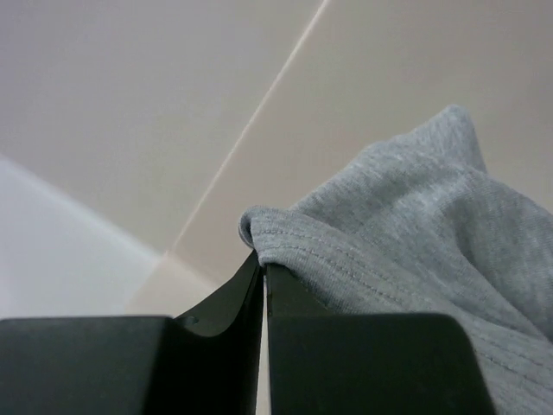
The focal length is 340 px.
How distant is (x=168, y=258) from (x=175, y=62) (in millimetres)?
579

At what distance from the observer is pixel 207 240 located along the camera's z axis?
806 mm

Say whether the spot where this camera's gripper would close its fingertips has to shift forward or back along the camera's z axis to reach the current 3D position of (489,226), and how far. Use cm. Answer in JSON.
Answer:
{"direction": "forward", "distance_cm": 2.6}

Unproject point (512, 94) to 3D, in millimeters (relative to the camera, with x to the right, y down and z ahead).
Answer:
(273, -134, 390)

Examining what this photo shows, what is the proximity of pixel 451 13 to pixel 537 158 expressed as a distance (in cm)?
21.7

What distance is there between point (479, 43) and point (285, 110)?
0.833 feet

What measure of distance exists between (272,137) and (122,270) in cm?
60.7

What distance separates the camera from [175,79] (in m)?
0.549

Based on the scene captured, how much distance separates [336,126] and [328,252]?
401 millimetres

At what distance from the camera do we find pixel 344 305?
11.6 cm

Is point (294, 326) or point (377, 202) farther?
point (377, 202)

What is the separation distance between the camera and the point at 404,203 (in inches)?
6.65

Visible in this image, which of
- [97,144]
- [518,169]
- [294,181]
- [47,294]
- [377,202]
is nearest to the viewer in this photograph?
[377,202]

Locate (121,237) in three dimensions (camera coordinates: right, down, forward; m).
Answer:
(-0.432, 0.074, 0.933)

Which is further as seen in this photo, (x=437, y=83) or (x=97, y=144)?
(x=97, y=144)

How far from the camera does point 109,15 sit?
1.698ft

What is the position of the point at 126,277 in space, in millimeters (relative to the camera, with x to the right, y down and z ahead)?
(-402, 177, 898)

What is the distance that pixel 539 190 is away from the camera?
1.494 ft

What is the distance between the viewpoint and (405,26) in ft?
1.248

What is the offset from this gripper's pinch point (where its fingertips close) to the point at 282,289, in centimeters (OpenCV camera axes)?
(0.6, 0.3, -5.3)

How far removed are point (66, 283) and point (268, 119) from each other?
667 millimetres

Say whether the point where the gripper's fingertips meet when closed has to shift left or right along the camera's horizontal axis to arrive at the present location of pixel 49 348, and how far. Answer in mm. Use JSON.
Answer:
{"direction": "left", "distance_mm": 17}

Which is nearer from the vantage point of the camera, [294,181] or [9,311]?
[294,181]

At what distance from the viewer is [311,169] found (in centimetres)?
55.7

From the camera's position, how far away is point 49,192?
0.904 m

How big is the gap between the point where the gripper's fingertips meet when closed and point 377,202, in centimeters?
6.1

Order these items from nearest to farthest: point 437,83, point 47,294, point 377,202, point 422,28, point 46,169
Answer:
point 377,202, point 422,28, point 437,83, point 47,294, point 46,169
